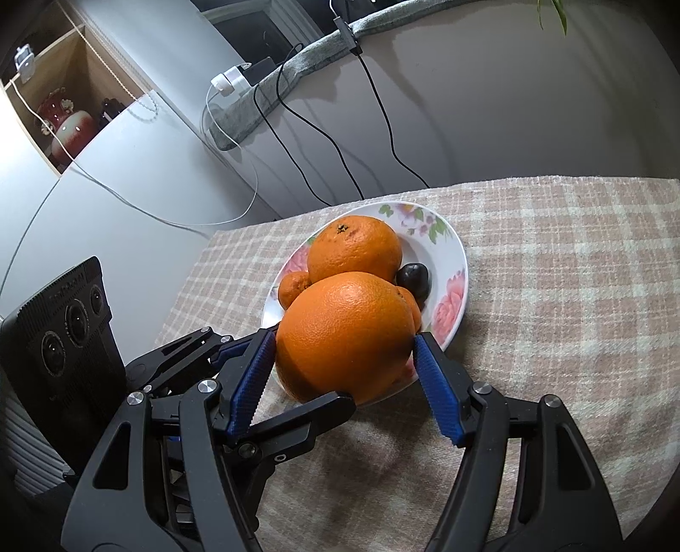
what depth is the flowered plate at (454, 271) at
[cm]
16.0 cm
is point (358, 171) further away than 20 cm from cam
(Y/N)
Y
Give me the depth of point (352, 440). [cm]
15.5 cm
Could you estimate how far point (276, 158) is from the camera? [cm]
54.3 cm
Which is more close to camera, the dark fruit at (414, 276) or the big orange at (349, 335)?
the big orange
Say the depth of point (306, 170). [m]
0.551 m
